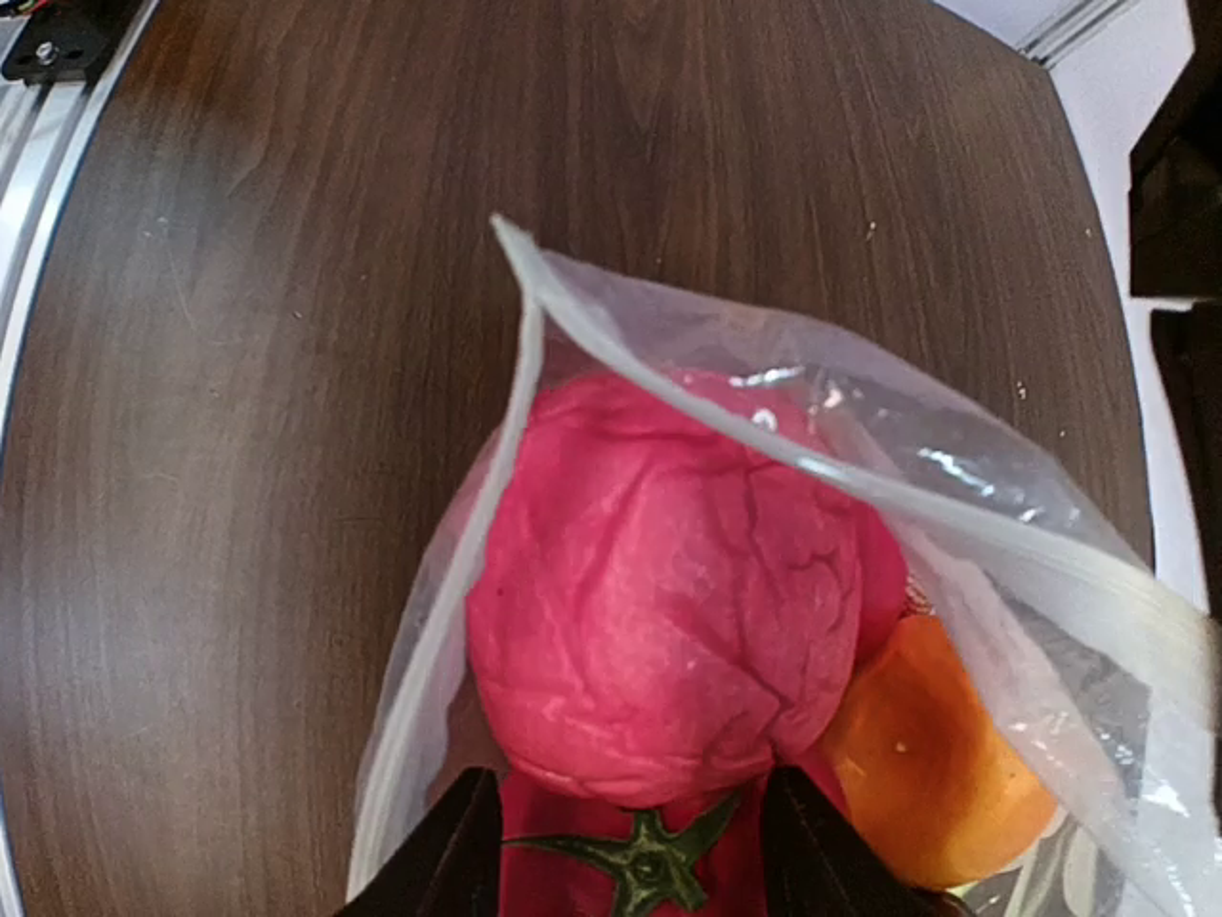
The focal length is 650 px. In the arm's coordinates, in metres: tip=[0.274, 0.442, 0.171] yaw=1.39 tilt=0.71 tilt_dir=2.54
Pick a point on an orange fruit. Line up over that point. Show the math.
Orange fruit: pixel (909, 702)
Where the gripper would land: (630, 801)
Offset right in the image ≈ 0.088 m
Offset up in the image ≈ 0.001 m
Image right, in the arm's axes = (cos(yaw), sin(yaw)) = (cos(1.39), sin(1.39)) = (0.180, 0.984)
Image up, in the arm's axes = (-sin(yaw), cos(yaw)) = (-0.984, 0.180)
Move = offset right * image right + offset up * image up = 0.088 * (0.180, 0.984) + 0.001 * (-0.984, 0.180) = (0.015, 0.087) m
Target = tip + move = (0.274, 0.442) + (0.015, 0.087) = (0.289, 0.529) m
Distance to move = sqrt(0.015^2 + 0.087^2) = 0.088 m
Lined up before the move (within 0.02 m)? 0.088 >= 0.02, so no
